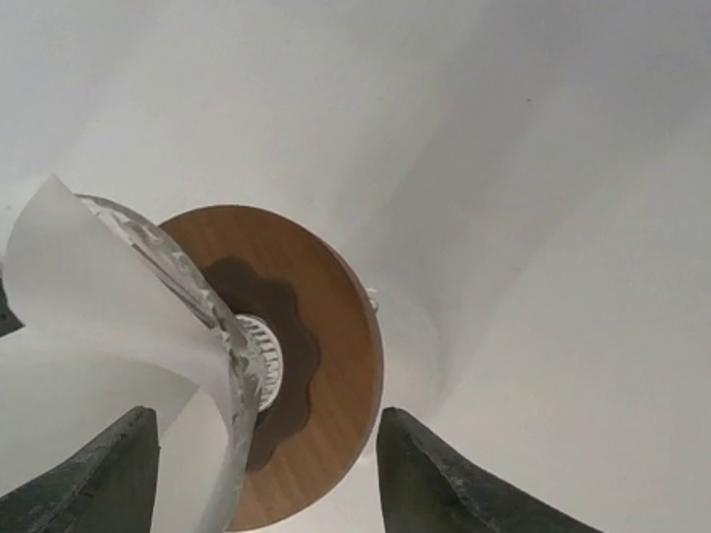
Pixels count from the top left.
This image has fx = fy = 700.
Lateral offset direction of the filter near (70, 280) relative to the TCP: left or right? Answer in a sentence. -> The filter near (70, 280) lies to the gripper's left.
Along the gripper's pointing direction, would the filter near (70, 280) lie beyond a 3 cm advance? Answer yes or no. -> No.
